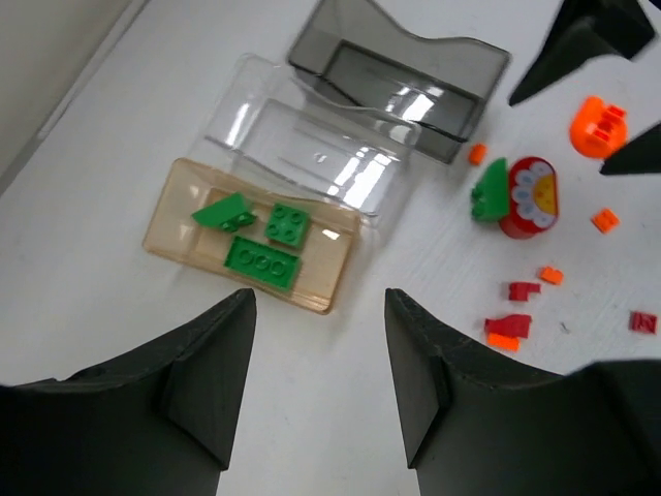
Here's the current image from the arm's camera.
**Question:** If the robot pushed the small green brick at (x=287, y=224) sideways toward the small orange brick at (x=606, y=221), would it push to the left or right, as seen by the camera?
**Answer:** Right

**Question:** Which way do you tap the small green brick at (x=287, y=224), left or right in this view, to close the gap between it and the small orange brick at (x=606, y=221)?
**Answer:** Right

